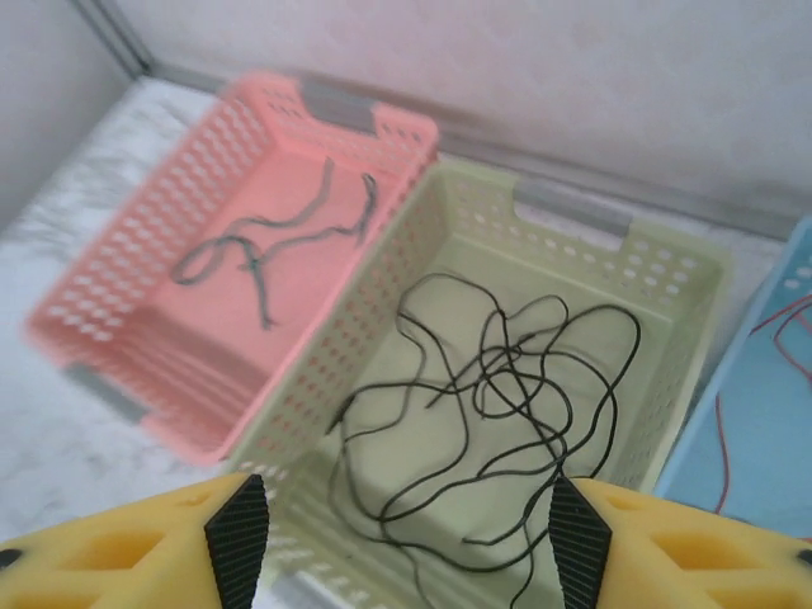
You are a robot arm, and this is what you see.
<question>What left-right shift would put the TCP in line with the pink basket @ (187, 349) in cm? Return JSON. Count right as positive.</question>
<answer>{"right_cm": -19.1}</answer>
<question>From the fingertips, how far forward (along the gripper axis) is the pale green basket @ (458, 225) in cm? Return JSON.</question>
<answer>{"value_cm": 33.2}</answer>
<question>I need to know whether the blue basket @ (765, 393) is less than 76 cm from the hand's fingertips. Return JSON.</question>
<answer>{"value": true}</answer>
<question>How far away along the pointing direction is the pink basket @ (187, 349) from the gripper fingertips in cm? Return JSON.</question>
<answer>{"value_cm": 30.0}</answer>
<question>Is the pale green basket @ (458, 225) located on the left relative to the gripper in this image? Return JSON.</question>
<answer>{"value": false}</answer>
